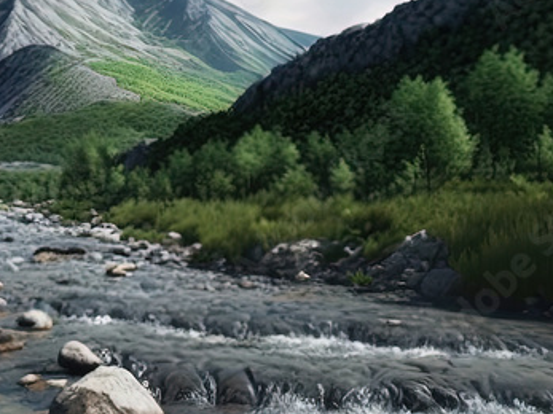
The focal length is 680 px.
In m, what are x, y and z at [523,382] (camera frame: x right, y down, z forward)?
(3.71, 2.73, 11.92)

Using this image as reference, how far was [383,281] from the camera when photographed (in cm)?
2306

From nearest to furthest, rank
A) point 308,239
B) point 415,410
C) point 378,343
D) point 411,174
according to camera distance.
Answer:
1. point 415,410
2. point 378,343
3. point 308,239
4. point 411,174

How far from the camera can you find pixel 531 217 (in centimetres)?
2200

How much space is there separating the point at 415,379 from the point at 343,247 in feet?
48.4

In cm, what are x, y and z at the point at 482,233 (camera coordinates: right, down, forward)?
(588, 73, 2220)

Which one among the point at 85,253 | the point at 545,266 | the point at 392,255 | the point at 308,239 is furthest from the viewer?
the point at 85,253

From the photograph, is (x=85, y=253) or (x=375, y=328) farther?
(x=85, y=253)

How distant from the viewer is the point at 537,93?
5071 centimetres

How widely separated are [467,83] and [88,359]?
159ft

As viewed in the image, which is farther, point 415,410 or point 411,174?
point 411,174

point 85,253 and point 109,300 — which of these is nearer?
point 109,300

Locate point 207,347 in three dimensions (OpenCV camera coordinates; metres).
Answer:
(-1.49, 2.85, 14.04)

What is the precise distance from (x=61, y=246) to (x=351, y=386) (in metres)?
31.0

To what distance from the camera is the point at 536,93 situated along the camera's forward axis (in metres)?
50.7

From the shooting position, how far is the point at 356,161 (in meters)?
67.9

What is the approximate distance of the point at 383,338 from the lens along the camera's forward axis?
15257 mm

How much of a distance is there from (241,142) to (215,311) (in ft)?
199

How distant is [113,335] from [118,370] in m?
4.86

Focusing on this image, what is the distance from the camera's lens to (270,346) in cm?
1446

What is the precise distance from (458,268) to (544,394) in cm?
951

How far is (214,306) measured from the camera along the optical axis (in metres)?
18.5

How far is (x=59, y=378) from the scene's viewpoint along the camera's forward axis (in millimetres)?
11871
